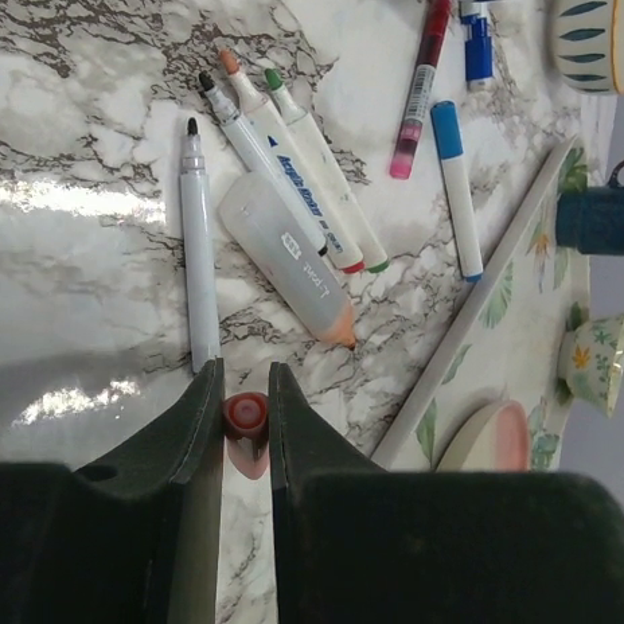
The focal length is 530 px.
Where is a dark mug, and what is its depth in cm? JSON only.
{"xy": [605, 221], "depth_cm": 46.4}
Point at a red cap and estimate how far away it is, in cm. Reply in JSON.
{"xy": [245, 420], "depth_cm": 12.8}
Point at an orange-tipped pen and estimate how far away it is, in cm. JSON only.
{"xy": [269, 155], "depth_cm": 18.8}
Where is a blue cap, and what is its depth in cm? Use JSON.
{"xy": [447, 128], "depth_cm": 29.2}
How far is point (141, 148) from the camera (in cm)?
15.8
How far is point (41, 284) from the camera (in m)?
0.141
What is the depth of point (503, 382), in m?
0.434
